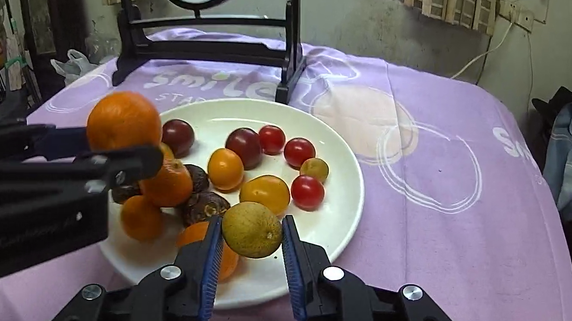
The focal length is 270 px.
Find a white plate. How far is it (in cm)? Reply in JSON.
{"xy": [257, 281], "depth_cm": 17.8}
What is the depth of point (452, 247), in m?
0.18
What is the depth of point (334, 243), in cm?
17.9
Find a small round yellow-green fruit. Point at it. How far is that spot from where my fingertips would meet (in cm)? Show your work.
Where the fingertips would meet: pixel (255, 229), depth ≈ 12.9 cm
Small round yellow-green fruit: pixel (252, 231), depth ≈ 10.8 cm
Ahead = object depth − fingertip depth = 10.8 − 12.9 = -2.1 cm
Right of the fingertips ≈ -0.1 cm
Down from the fingertips ≈ -0.5 cm
Distance = √(ahead² + right² + down²) = √((-2.1)² + (-0.1)² + (-0.5)²) = 2.2 cm
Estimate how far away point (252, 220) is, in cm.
11.0
